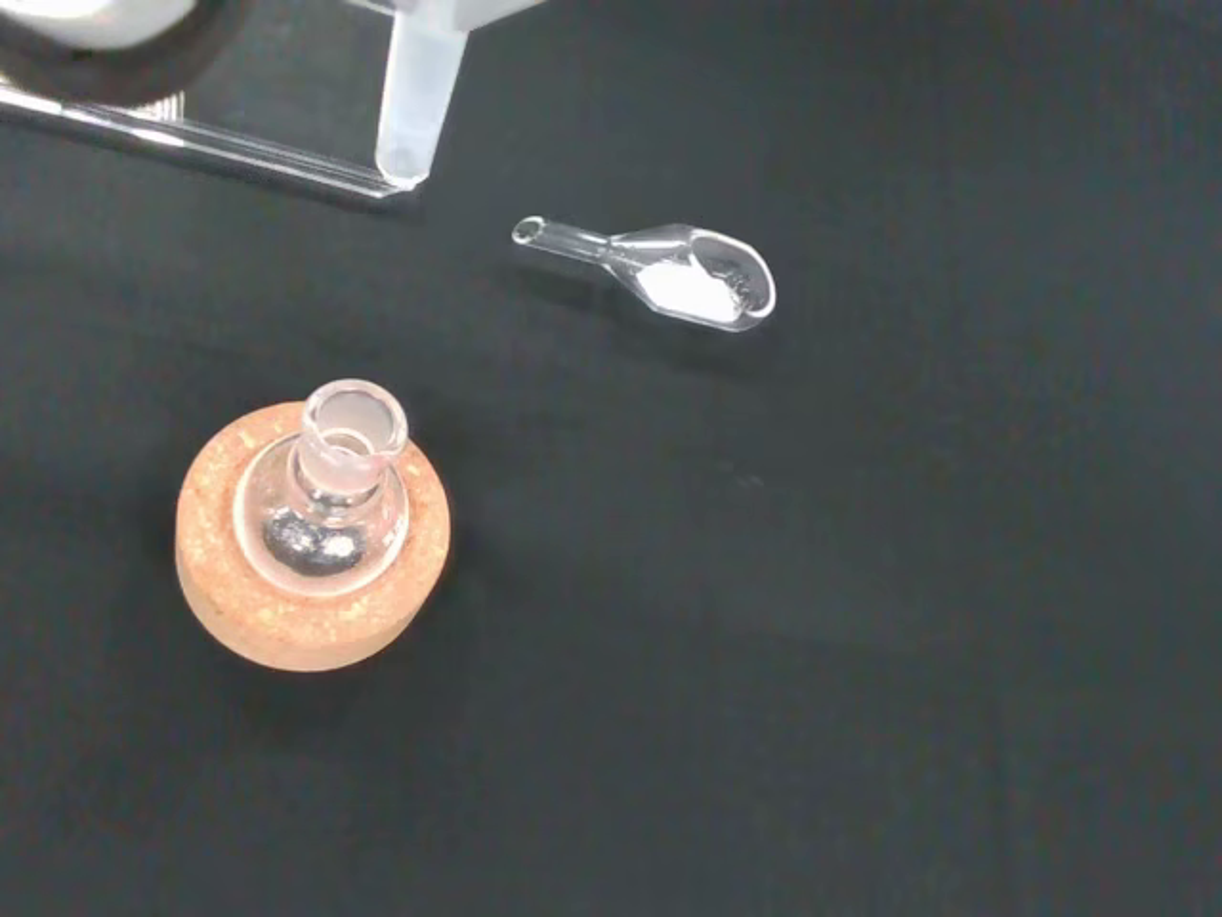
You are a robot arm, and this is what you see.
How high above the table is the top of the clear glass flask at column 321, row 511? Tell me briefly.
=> Its top is 0.091m up.
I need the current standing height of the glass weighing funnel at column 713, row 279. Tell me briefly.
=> Its top is 0.020m up.
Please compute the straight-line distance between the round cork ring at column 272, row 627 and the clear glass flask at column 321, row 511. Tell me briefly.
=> Around 0.036m.
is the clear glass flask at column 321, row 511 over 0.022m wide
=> Yes
